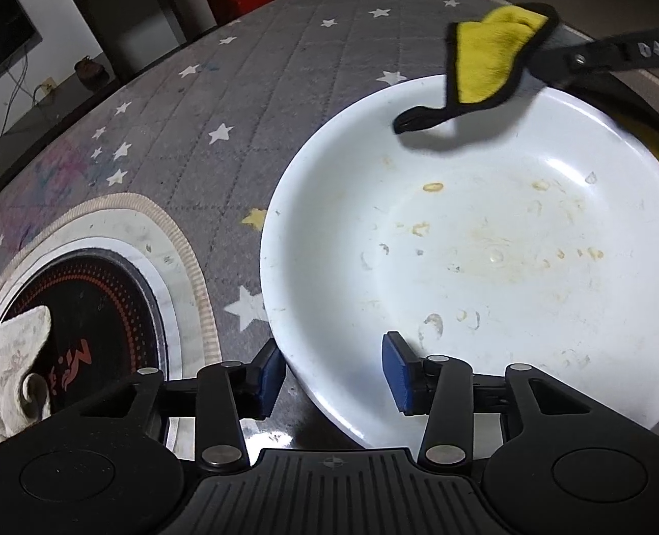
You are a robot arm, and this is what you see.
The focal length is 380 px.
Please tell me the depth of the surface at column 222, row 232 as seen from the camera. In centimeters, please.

about 23.6 cm

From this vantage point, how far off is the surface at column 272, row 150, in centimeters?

about 26.4 cm

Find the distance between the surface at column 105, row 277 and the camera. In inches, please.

about 9.7 in

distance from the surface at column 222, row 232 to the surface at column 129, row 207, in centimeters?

about 10.2 cm

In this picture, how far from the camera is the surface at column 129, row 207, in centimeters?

about 27.2 cm

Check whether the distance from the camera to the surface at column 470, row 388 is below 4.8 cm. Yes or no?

no

